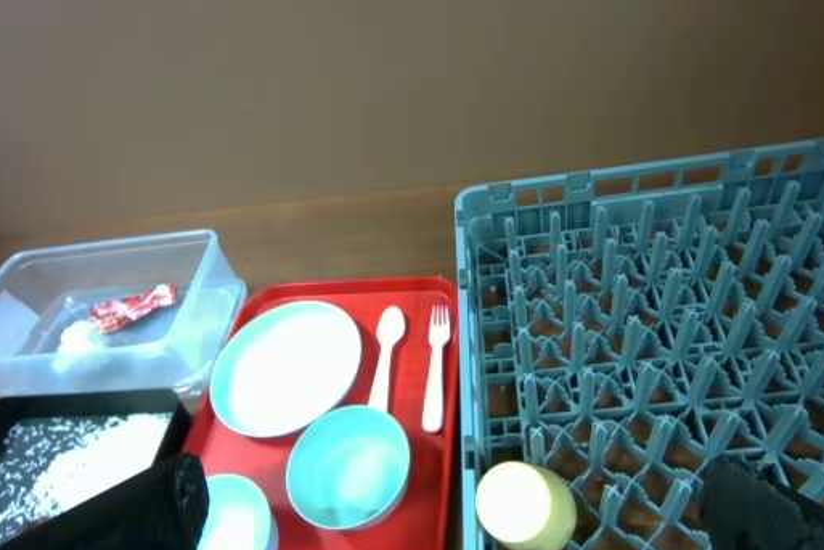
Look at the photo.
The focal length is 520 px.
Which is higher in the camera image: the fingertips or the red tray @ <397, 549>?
The fingertips.
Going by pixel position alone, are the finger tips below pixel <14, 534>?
No.
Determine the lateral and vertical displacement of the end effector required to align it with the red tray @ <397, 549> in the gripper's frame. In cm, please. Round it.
Left 5 cm, down 34 cm.
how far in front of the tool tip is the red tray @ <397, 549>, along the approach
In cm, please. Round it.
Around 26 cm.
